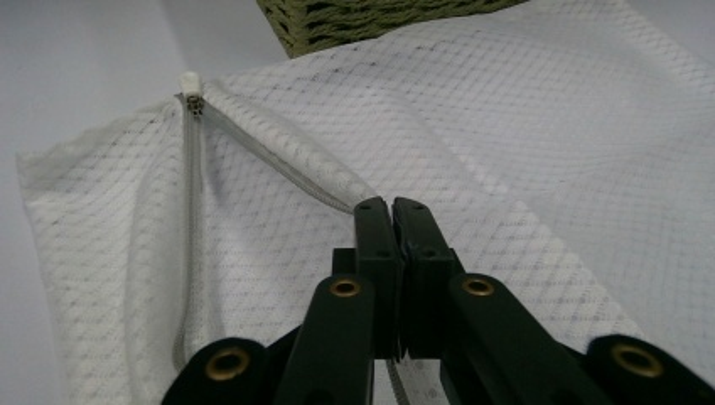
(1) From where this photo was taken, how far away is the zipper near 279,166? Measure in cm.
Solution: 16.5 cm
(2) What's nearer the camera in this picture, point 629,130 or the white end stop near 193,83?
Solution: the white end stop near 193,83
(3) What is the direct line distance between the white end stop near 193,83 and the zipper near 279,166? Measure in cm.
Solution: 6.2 cm
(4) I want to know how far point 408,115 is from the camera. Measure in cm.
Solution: 19.8 cm
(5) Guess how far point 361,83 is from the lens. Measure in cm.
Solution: 20.4 cm
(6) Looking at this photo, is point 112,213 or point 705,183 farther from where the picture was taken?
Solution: point 705,183
